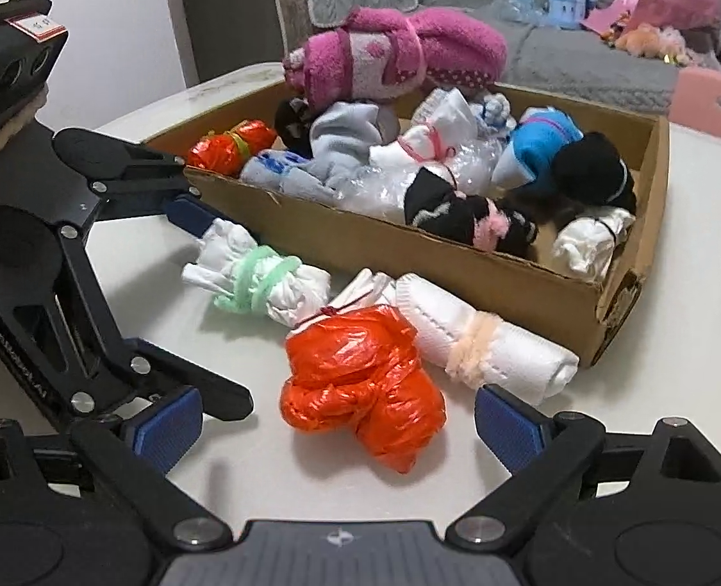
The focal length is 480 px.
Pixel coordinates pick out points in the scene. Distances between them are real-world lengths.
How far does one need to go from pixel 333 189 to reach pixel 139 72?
151.4 cm

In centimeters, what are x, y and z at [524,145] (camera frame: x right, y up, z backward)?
(9.1, 8.1, -24.4)

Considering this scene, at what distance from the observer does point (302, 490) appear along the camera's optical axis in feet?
0.515

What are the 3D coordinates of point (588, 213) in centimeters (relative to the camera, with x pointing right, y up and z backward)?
(12.2, 4.2, -23.3)

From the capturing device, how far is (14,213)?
5.68 inches

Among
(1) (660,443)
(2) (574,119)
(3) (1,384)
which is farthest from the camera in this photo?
(2) (574,119)

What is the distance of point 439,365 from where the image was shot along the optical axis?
180mm

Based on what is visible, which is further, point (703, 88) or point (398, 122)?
point (703, 88)

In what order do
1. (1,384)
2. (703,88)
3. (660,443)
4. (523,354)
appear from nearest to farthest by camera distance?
(660,443) < (523,354) < (1,384) < (703,88)

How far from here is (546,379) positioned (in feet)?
0.514

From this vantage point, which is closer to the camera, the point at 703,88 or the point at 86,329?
the point at 86,329

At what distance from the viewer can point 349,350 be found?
15.4 centimetres

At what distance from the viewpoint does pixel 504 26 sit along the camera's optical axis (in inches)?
46.70

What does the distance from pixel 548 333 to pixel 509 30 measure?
1.275 meters

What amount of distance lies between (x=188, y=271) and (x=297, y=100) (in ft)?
0.587

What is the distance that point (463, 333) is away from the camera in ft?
0.570

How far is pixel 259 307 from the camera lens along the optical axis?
0.681ft

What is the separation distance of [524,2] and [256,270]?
141.6cm

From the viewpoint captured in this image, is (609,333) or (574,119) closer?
(609,333)

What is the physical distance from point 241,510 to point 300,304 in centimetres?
8.8

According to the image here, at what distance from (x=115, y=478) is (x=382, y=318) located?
0.109m

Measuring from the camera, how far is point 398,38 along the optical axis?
28.0 centimetres

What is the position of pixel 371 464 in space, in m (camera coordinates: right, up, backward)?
(0.004, -0.061, -0.164)
